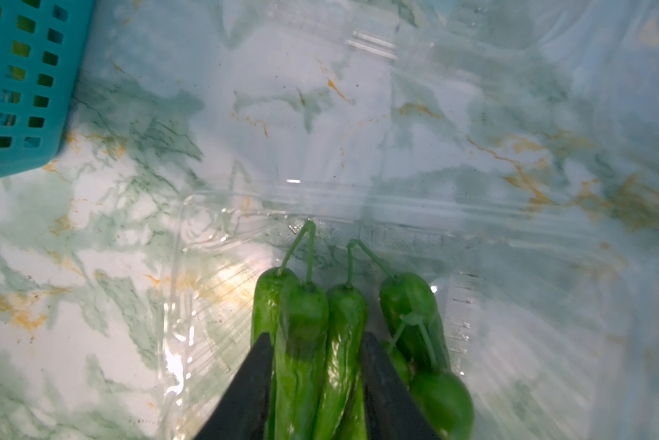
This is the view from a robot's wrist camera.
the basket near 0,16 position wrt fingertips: left: 13.1 centimeters; up: 10.0 centimeters; forward: 6.9 centimeters
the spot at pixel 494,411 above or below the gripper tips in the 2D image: below
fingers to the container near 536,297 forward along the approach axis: 2.8 centimeters
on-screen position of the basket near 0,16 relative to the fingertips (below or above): above
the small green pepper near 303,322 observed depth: 10.5 centimeters
